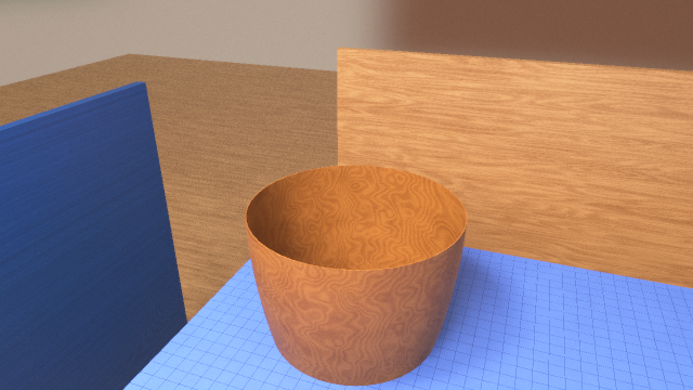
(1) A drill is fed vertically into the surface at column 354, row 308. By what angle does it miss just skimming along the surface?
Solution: 3 degrees.
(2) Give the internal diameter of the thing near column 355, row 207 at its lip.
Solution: 10.1 inches.
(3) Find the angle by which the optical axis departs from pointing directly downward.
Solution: 64 degrees.
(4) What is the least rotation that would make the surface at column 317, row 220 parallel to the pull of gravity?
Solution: 6 degrees.
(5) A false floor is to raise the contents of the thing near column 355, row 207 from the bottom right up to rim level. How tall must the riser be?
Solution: 6.6 inches.
